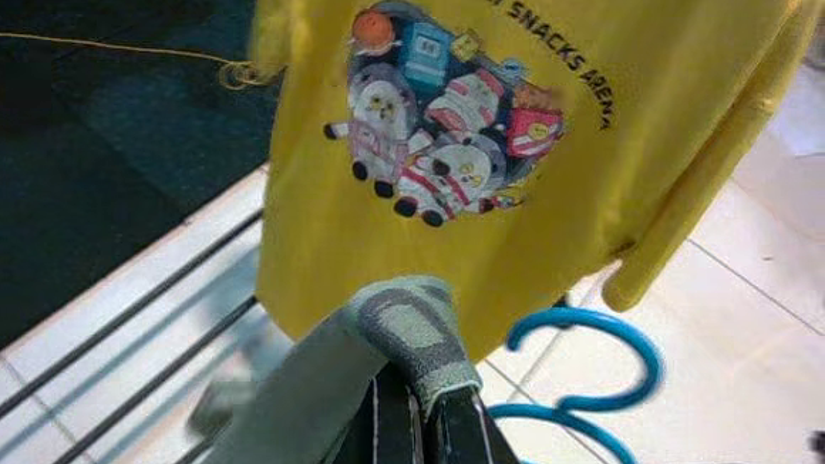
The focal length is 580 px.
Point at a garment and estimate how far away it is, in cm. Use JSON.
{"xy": [519, 107], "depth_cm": 47.0}
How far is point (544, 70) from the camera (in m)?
0.45
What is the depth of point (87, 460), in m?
0.83
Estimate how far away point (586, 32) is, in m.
0.42
